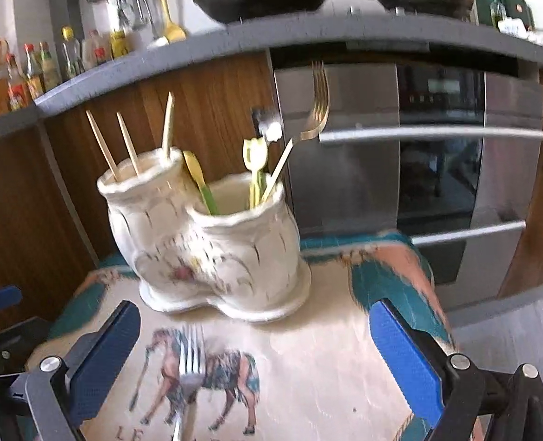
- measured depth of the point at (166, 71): 0.393 metres
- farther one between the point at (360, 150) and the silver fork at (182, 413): the point at (360, 150)
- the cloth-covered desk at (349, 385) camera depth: 0.187 metres
